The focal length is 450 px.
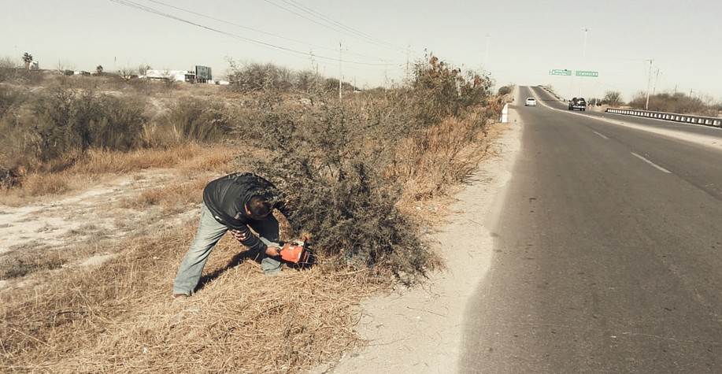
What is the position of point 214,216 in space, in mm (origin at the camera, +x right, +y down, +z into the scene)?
(-1408, 288, 4309)

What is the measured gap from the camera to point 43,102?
12.8 m

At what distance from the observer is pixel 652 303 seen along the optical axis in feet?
13.4

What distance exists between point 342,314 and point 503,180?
23.4 ft

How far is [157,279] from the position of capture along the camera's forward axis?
15.4ft

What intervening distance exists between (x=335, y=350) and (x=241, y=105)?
2880 mm

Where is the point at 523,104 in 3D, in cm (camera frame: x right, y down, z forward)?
(2467, -1258, 6819)

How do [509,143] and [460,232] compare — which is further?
[509,143]

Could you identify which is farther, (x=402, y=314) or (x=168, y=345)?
(x=402, y=314)

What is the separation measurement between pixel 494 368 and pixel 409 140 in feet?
23.3

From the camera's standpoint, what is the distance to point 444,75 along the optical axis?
41.4 ft

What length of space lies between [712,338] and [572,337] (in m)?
1.07

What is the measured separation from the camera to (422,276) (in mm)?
4723

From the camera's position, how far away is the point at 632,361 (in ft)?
10.6

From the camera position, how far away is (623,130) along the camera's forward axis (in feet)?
75.4

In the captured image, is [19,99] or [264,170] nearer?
[264,170]

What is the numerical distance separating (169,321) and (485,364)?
252 cm

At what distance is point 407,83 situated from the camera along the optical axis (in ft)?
38.9

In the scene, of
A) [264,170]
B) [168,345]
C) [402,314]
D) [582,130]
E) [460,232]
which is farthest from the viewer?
[582,130]

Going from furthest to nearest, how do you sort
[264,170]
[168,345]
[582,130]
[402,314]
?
[582,130] → [264,170] → [402,314] → [168,345]

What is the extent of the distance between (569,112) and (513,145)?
35.7 m

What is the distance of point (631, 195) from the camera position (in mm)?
8219

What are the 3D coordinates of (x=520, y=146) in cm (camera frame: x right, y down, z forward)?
(579, -145, 1623)
